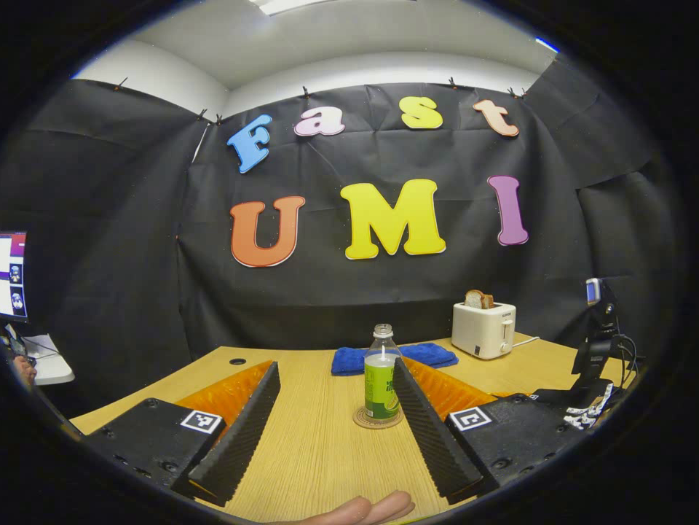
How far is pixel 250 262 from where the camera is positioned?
0.79 m

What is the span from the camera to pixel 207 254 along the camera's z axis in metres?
0.80

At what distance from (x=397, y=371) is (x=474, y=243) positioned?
2.362ft

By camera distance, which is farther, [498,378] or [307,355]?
[307,355]

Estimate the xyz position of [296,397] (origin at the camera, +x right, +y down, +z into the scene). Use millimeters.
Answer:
(-104, 314, 396)

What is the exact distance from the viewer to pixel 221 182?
855 millimetres

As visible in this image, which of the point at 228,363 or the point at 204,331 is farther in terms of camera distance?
the point at 204,331

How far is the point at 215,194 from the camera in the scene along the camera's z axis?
843 millimetres

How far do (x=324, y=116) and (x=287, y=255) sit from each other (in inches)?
28.89

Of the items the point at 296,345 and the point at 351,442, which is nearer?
the point at 351,442

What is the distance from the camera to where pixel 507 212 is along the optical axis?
68.6cm

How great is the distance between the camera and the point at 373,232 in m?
0.76

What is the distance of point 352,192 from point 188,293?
2.600 ft

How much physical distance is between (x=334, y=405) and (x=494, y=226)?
0.78 m

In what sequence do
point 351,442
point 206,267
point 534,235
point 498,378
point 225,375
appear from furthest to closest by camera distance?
point 206,267 → point 534,235 → point 225,375 → point 498,378 → point 351,442

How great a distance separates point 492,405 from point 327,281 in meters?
0.70

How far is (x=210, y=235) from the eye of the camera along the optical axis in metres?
0.81

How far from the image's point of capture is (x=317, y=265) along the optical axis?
2.508 feet

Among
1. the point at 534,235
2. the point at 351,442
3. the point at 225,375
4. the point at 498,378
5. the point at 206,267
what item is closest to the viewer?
the point at 351,442

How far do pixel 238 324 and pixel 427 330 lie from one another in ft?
2.24

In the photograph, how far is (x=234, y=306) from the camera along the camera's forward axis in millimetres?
774

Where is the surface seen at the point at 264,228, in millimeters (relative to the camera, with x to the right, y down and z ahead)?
(-311, -144, 810)

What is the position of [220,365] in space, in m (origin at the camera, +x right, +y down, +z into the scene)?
(-0.373, 0.344, 0.544)
